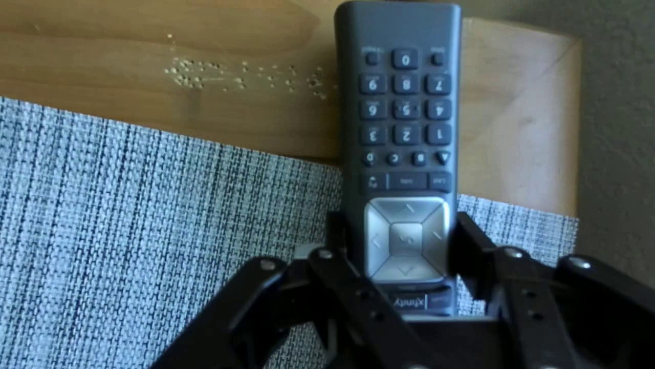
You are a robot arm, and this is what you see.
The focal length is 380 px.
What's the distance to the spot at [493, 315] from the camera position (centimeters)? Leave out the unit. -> 11
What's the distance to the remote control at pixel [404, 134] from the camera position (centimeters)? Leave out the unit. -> 15
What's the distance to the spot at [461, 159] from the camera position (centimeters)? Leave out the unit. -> 20
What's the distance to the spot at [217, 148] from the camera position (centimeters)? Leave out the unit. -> 17
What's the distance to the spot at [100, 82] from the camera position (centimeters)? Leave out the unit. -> 16
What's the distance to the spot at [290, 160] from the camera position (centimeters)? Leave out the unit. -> 18
